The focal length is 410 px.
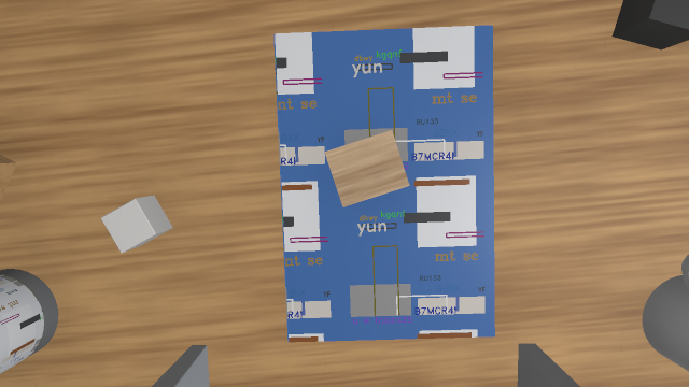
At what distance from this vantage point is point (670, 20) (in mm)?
256

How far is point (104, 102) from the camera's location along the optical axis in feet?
0.990

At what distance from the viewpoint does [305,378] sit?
1.035ft

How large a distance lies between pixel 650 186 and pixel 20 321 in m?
0.455

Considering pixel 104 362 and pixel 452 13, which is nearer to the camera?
pixel 452 13

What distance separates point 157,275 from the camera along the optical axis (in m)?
0.311

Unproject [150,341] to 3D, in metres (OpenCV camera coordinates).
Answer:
(-0.149, 0.114, 0.315)

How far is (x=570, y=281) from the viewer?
0.307m

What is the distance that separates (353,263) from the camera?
0.977 ft

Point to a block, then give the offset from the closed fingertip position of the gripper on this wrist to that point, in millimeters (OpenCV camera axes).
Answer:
(367,168), offset (8, -76, 105)

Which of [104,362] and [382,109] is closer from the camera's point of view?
[382,109]

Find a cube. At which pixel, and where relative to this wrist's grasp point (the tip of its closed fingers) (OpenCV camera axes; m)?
(654, 23), offset (0.191, -0.169, 0.123)

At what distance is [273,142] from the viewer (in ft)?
0.991

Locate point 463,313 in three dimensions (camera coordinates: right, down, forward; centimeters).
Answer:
(8.7, 8.8, 29.9)

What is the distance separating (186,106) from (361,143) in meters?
0.143

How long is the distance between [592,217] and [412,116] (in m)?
0.154

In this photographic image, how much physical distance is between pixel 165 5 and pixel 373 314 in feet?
0.886

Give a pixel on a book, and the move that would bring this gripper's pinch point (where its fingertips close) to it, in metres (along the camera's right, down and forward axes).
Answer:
[405, 234], offset (0.038, -0.031, 0.158)

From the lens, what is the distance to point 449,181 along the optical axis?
29.2 centimetres
